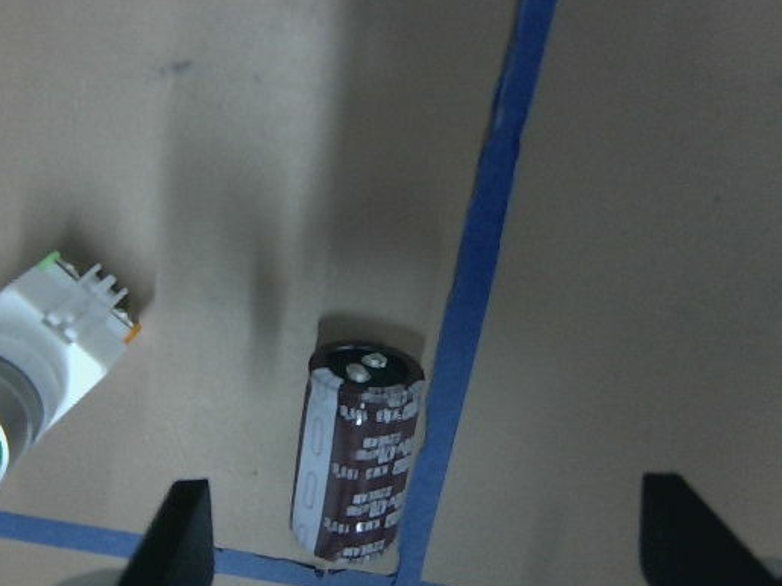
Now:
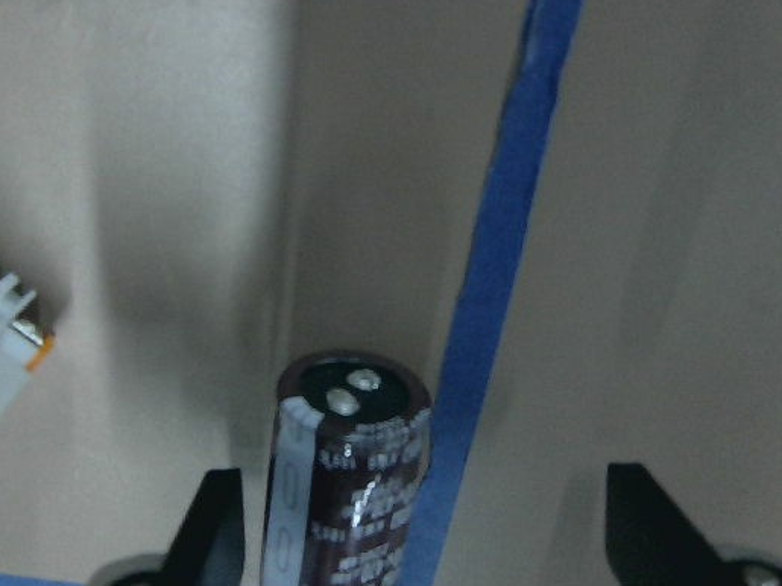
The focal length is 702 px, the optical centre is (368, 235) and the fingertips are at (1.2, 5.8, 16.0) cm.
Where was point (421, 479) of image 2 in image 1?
[419, 444]
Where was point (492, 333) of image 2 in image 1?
[474, 330]
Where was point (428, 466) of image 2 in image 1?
[425, 436]
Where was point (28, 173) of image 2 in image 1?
[128, 200]
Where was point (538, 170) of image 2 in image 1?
[507, 202]
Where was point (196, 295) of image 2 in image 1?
[247, 297]
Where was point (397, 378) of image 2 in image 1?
[400, 360]
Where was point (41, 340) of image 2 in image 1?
[132, 324]
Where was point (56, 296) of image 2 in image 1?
[142, 293]
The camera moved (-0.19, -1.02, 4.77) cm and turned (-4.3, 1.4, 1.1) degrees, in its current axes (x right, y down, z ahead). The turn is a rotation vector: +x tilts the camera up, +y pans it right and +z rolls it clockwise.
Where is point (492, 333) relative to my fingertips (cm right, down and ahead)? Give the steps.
Same point in image 1: (474, 330)
Lens distortion: small
Corrected for the turn = (474, 330) rotated by (4.3, -1.4, -1.1) degrees = (457, 275)
Shift in y = 275 − 333 = -58 px
Pixels from centre = 275 − 235 = 40 px
Depth = (focal length × move down − pixels from centre × move ahead) / shift = (702 × (-1.02) − 40 × 4.77) / (-58) = (-716.04 − 190.8) / (-58) = -906.84 / (-58) = 15.6 cm
Right of the camera = (x − centre x) × depth / focal length = (492 − 368) × 15.6 / 702 = 2.8 cm
Down from the camera = (y − centre y) × depth / focal length = (333 − 235) × 15.6 / 702 = 2.2 cm
From the fingertips = (right, down, depth) − fingertips = (2.8, 2.2, 15.6) − (1.2, 5.8, 16.0) = (1.6, -3.6, -0.4) cm
Would closing now pinch that exact spot? no
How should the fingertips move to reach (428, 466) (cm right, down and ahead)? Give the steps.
Same point in image 1: (425, 436)
Lens distortion: small
Corrected for the turn = (425, 436) rotated by (4.3, -1.4, -1.1) degrees = (410, 379)
Shift in y = 379 − 466 = -87 px
Pixels from centre = 379 − 235 = 144 px
Depth = (focal length × move down − pixels from centre × move ahead) / shift = (702 × (-1.02) − 144 × 4.77) / (-87) = (-716.04 − 686.88) / (-87) = -1402.92 / (-87) = 16.1 cm
Right of the camera = (x − centre x) × depth / focal length = (428 − 368) × 16.1 / 702 = 1.4 cm
Down from the camera = (y − centre y) × depth / focal length = (466 − 235) × 16.1 / 702 = 5.3 cm
From the fingertips = (right, down, depth) − fingertips = (1.4, 5.3, 16.1) − (1.2, 5.8, 16.0) = (0.2, -0.5, 0.1) cm
Would closing now pinch that exact spot? yes
